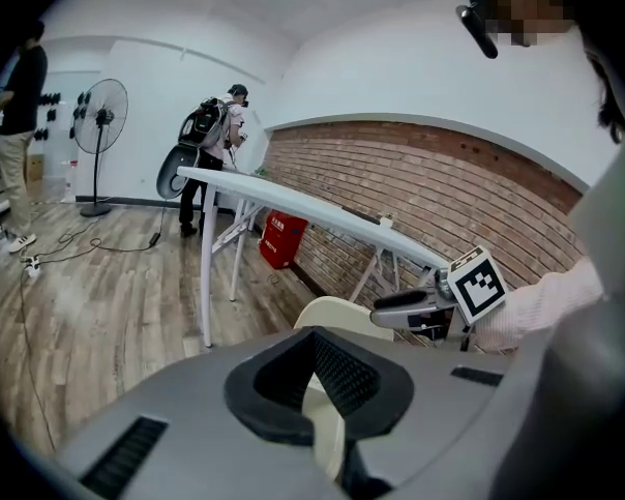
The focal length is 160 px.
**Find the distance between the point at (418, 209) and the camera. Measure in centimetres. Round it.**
77 centimeters.

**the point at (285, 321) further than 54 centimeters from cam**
Yep.

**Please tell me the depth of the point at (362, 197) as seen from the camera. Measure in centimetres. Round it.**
102 centimeters.

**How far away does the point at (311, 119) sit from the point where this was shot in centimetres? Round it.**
120 centimeters.

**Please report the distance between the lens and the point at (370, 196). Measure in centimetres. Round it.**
97 centimeters.

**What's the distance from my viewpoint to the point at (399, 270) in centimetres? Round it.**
85 centimeters.

